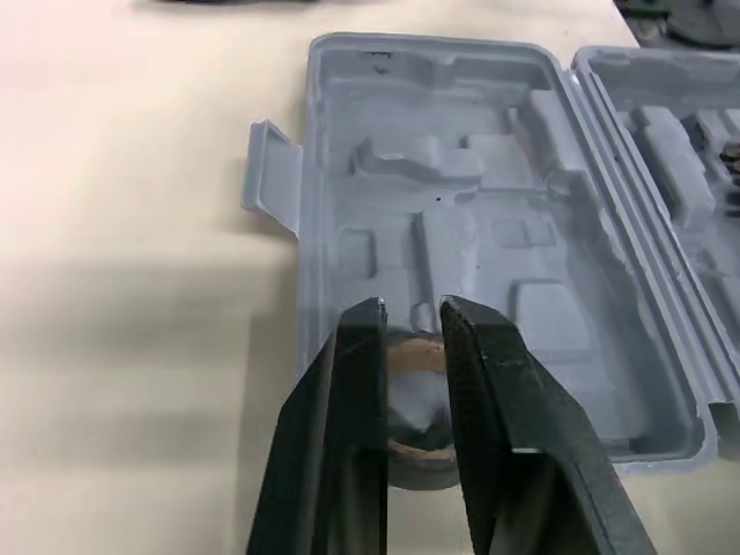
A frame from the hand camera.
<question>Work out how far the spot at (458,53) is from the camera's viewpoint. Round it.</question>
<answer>about 9 in</answer>
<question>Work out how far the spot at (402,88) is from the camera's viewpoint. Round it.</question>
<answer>about 9 in</answer>
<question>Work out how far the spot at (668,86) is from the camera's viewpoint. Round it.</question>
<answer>about 9 in</answer>
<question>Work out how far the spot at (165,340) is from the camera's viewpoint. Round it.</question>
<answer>about 6 in</answer>
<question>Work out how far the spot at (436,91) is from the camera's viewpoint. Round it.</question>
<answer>about 9 in</answer>
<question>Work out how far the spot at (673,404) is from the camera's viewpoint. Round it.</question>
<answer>about 5 in</answer>
